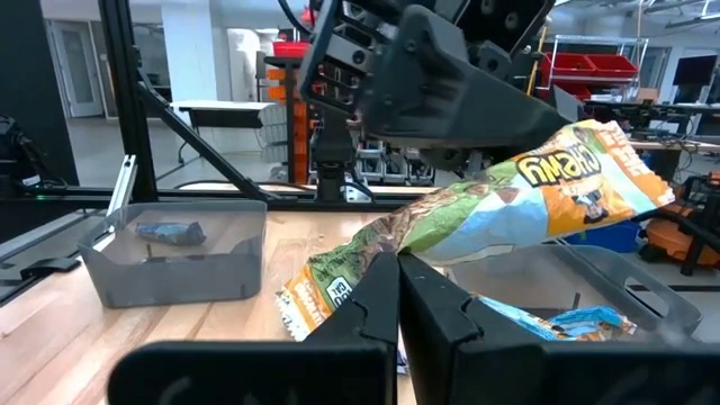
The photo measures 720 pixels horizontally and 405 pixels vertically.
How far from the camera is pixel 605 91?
12.482 ft

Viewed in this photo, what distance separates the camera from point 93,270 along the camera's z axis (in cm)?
38.7

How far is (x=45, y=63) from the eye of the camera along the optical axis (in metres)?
2.372

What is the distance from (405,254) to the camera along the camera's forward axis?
0.103 m

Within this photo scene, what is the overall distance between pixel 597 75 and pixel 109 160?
4987mm

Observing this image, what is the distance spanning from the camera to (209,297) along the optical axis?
0.424 metres

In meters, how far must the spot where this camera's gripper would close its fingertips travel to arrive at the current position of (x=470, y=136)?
0.068

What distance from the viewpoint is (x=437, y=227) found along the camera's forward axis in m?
0.110

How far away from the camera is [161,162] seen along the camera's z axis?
11.610 feet

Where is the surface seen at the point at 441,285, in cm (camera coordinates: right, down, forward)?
(1.8, 1.8, 8.0)

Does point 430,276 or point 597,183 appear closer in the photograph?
point 430,276

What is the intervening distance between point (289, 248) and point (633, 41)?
17.326 feet

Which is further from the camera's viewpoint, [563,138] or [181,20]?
[181,20]

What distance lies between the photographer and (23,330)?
36.8cm

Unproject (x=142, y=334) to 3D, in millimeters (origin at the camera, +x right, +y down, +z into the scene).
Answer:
(-227, 135, 370)

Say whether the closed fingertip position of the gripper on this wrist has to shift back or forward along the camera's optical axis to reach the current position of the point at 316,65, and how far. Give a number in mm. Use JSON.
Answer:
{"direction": "forward", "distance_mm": 53}

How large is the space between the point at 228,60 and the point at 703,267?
197.54 inches

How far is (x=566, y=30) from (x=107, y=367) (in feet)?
17.759

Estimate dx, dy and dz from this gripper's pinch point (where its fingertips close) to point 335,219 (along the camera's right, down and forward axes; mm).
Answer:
(-60, 12, 575)

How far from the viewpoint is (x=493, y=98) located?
0.145 metres

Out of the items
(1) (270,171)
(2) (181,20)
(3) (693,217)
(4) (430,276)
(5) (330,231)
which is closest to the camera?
(4) (430,276)

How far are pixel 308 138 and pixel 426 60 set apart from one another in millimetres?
2547

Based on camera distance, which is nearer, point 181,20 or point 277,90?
point 277,90

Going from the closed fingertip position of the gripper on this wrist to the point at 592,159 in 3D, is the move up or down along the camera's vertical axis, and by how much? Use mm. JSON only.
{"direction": "up", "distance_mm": 34}

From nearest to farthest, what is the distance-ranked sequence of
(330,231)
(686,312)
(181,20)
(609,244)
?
(686,312) < (330,231) < (609,244) < (181,20)

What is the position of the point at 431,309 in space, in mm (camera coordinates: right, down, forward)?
(13, 20, 70)

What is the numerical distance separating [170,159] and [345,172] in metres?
3.493
